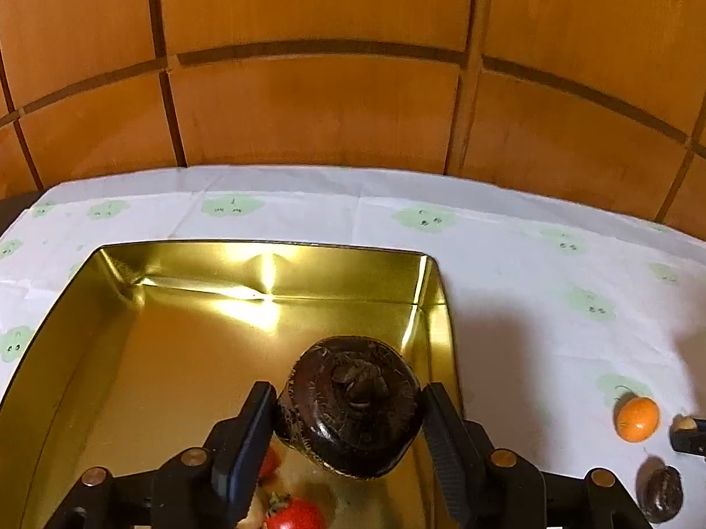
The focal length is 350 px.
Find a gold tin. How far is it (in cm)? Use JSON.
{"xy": [257, 263], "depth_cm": 24.9}
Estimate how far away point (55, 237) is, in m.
0.344
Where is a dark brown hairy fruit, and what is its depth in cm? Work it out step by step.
Location: (347, 406)
Opposite edges: (293, 367), (412, 441)
Span in pixels = sqrt((412 - 293)^2 + (441 - 367)^2) = 140 px
Real span: about 4.4 cm
Distance from the camera = focal length * real span / span in pixels = 350 * 4.4 / 140 = 11.0 cm
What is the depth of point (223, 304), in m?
0.266
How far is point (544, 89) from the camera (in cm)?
32.6
